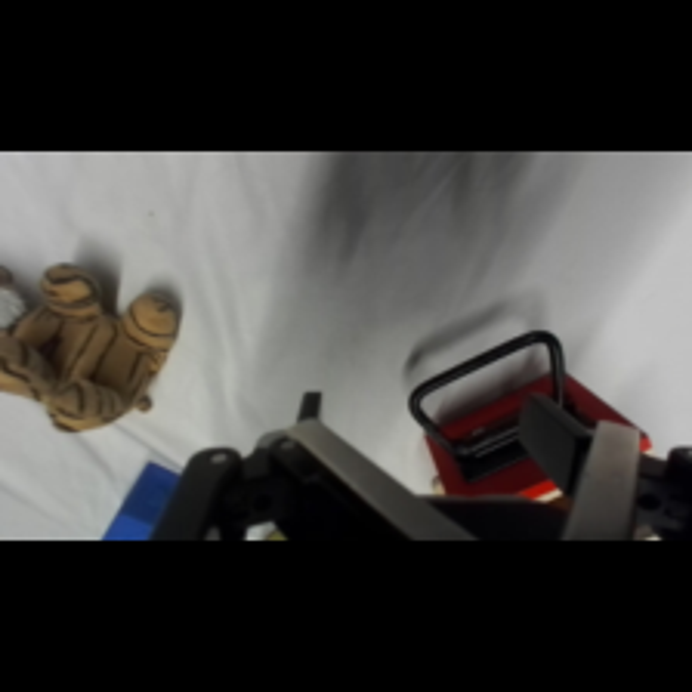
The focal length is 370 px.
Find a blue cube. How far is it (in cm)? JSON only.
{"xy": [146, 502], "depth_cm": 28.3}
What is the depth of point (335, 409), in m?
0.299
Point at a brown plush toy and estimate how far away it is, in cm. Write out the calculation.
Pixel: (84, 347)
Endpoints: (91, 273), (91, 427)
Span in the image = 427 - 273 = 154 px
Real span ≈ 9.0 cm
Depth = focal length * real span / span in the image = 370 * 9.0 / 154 = 21.6 cm
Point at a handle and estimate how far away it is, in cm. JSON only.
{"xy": [492, 375], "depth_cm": 29.6}
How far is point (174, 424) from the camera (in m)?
0.295
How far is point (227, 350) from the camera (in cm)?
27.2
